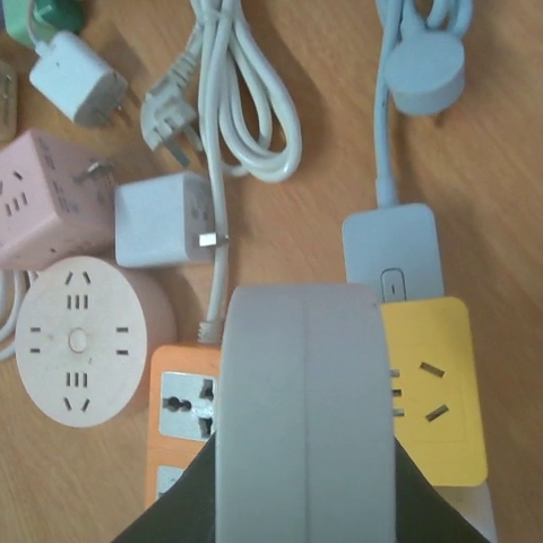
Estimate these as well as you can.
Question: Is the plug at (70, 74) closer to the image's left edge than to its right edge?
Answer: Yes.

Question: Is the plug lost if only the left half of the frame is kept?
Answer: No.

